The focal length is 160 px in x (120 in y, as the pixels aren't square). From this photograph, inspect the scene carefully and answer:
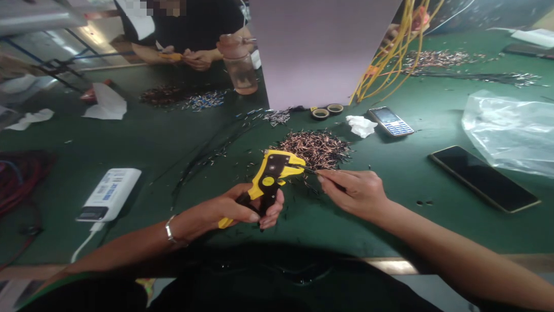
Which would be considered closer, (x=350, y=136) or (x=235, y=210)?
(x=235, y=210)

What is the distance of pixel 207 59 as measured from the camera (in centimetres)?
56.9

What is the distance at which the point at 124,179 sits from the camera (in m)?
0.374

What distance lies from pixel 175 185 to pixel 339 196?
36.3 cm

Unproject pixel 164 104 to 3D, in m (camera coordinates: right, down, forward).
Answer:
(-0.395, -0.238, 0.549)

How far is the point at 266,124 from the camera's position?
454mm

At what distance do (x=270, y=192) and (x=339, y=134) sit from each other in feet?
0.913

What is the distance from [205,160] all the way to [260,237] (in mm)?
257

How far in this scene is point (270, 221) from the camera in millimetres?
248

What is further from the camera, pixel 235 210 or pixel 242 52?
pixel 242 52

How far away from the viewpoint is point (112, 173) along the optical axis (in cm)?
38.2

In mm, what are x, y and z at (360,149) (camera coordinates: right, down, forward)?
(201, -20, 391)

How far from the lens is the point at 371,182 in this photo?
0.209 meters

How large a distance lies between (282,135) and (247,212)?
0.277 m

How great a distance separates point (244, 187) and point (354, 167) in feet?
0.825

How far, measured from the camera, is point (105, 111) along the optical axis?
1.718 feet

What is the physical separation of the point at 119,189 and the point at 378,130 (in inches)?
25.13

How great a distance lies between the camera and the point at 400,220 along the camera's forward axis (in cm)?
22.1

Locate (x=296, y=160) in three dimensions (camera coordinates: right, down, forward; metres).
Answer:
(0.030, 0.010, 0.249)

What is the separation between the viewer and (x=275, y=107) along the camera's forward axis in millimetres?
468
